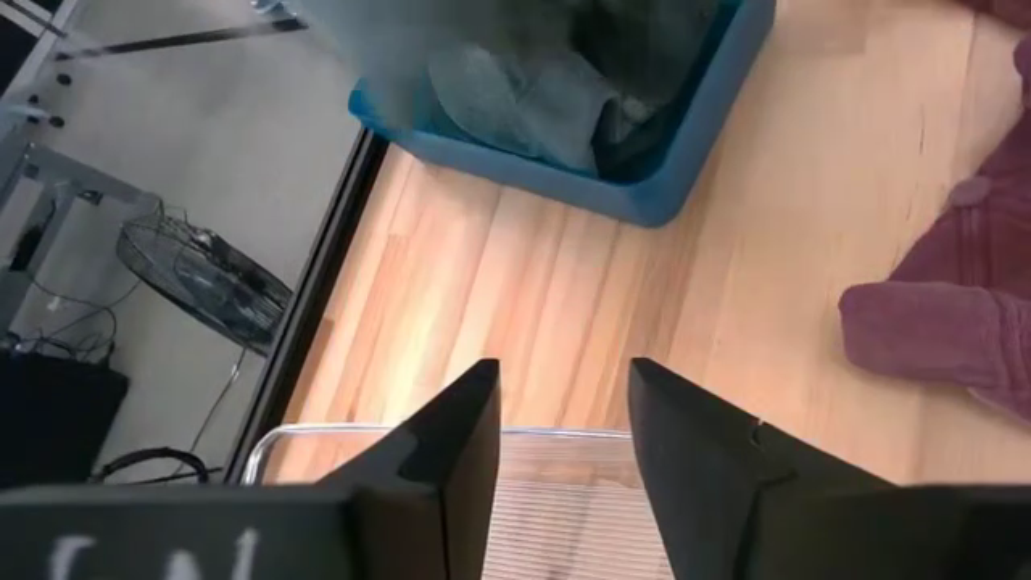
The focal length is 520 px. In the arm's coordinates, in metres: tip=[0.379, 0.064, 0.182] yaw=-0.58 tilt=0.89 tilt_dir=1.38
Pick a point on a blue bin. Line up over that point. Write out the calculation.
Blue bin: at (641, 198)
Going straight down, the gripper lands at: (699, 481)
Offset right in the image ≈ -0.002 m
Offset up in the image ≈ 0.138 m
Image right, in the arm's axes = (cos(yaw), sin(yaw)) = (cos(-0.58), sin(-0.58)) = (0.836, -0.548)
Image up, in the arm's axes = (-sin(yaw), cos(yaw)) = (0.548, 0.836)
Move = offset right * image right + offset up * image up = -0.002 * (0.836, -0.548) + 0.138 * (0.548, 0.836) = (0.074, 0.116) m
Goal = tip + move = (0.379, 0.064) + (0.074, 0.116) = (0.453, 0.180) m
Distance to move = sqrt(0.074^2 + 0.116^2) = 0.138 m
Lined up before the move (within 0.02 m)? 0.138 >= 0.02, so no
